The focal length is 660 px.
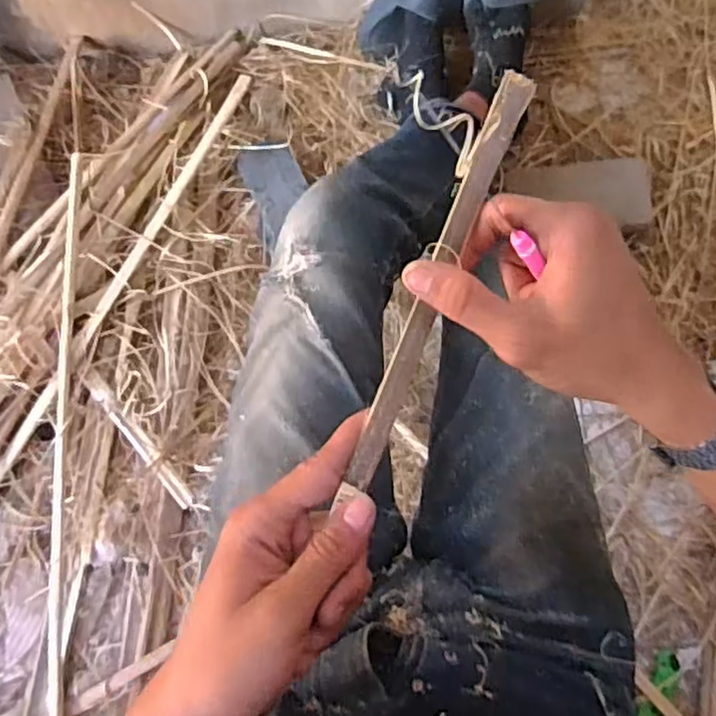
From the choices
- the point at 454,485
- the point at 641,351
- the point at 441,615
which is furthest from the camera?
the point at 454,485

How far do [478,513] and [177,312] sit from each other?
0.566 metres

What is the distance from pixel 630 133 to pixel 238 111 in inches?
24.39

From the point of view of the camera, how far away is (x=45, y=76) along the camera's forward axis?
111.5 centimetres

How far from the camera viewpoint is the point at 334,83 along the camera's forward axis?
1.050m

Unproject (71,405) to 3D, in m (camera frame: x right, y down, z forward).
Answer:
(-0.370, 0.057, 0.934)

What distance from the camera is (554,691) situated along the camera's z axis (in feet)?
1.600

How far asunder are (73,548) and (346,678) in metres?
0.538

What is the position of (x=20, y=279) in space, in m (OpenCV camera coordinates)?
(-0.466, -0.116, 0.982)

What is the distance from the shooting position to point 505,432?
0.615 meters

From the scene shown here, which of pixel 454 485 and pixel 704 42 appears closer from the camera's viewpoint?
pixel 454 485

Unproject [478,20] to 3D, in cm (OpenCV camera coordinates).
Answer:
(18.9, -52.4, 96.8)

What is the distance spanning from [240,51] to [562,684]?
100.7cm

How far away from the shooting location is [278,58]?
1.060m

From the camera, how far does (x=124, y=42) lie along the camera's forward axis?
3.721ft

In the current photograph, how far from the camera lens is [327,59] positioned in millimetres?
1052

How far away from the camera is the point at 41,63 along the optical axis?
111.9 cm

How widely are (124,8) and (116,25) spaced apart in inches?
2.21

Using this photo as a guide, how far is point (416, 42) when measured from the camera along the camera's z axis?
987 mm

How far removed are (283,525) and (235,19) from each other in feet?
3.246

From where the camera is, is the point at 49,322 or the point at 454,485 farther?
the point at 49,322

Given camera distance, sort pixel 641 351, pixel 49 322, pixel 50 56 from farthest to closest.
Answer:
pixel 50 56 → pixel 49 322 → pixel 641 351

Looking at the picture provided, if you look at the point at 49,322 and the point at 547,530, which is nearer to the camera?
the point at 547,530
